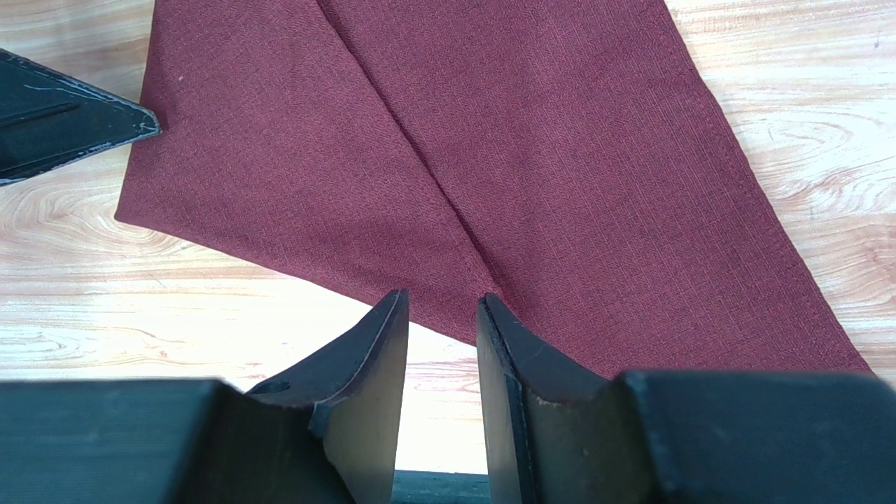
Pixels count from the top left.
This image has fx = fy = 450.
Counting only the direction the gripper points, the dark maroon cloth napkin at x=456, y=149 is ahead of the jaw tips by 4.3 in.
